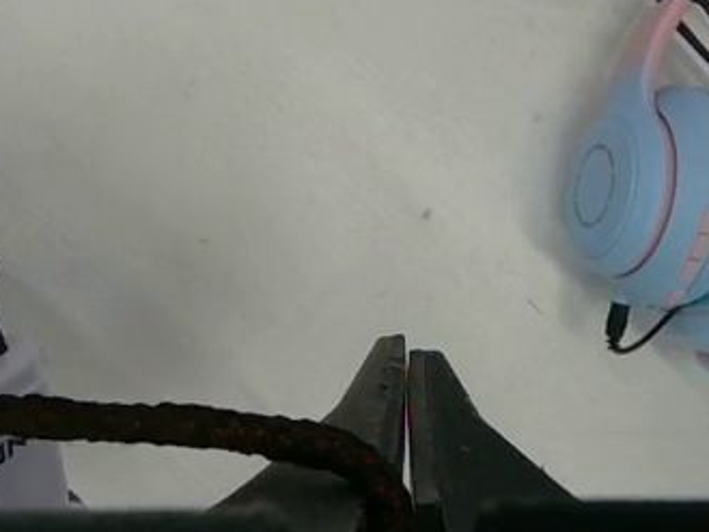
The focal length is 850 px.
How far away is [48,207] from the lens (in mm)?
344

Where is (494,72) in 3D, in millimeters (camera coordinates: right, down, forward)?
(60, -83, 358)

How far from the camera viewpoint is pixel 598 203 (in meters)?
0.32

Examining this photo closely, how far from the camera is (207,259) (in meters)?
0.35

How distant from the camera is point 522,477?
0.09 meters

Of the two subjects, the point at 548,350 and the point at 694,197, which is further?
the point at 548,350

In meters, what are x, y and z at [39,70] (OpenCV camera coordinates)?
(-0.124, -0.077, 0.338)

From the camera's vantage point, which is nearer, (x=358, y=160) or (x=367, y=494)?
(x=367, y=494)

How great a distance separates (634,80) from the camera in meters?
0.32

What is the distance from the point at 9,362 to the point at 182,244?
8.24 inches

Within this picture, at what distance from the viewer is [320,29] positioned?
0.35m

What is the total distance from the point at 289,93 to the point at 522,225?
0.11 meters

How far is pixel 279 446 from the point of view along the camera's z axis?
0.290ft

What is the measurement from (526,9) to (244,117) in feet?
0.42

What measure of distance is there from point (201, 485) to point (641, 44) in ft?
0.83

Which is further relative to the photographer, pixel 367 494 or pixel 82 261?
pixel 82 261

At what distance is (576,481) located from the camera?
1.248 ft

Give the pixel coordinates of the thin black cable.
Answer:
[37,416]
